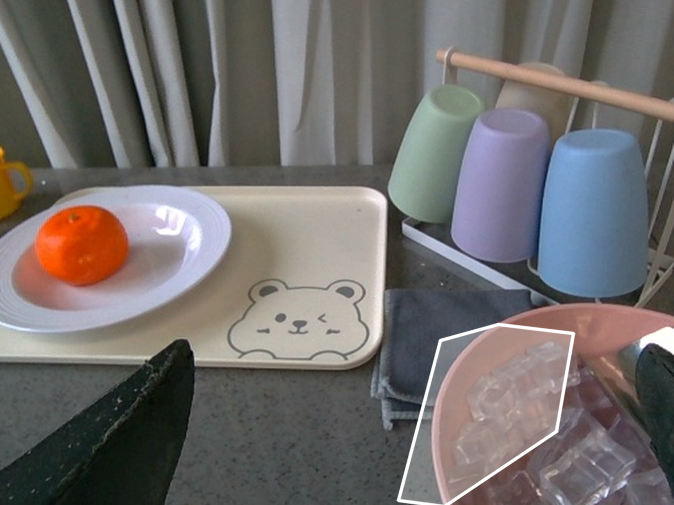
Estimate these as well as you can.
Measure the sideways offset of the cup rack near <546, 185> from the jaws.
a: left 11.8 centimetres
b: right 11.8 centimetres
b
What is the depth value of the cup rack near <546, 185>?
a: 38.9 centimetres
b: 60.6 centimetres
a
